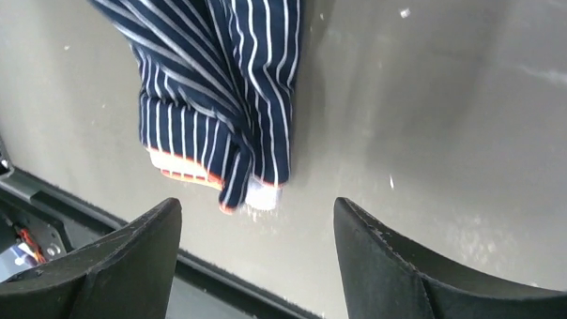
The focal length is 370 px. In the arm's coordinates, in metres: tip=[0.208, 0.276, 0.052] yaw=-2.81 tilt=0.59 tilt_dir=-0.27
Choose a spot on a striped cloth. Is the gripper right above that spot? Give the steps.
Striped cloth: pixel (205, 1)
Going straight down, the gripper lands at: (280, 179)
Error right in the picture: about -0.036 m
Error up in the picture: about 0.072 m
Picture right, in the arm's axes = (cos(yaw), sin(yaw)) = (cos(-2.81), sin(-2.81)) = (-0.946, -0.326)
Picture up, in the arm's axes = (-sin(yaw), cos(yaw)) = (0.326, -0.946)
Move = error right * picture right + error up * picture up = -0.036 * (-0.946, -0.326) + 0.072 * (0.326, -0.946) = (0.058, -0.056) m
New position = tip + move = (0.208, 0.276) + (0.058, -0.056) = (0.266, 0.220) m
Length of the move = sqrt(0.058^2 + (-0.056)^2) = 0.081 m
Lined up (within 0.02 m)? 0.081 >= 0.02, so no
